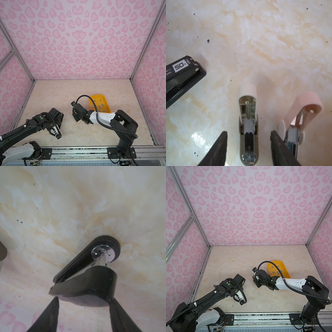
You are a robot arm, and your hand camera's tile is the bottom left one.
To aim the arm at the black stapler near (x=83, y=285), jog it 1 millimetre right and 25 millimetres up.
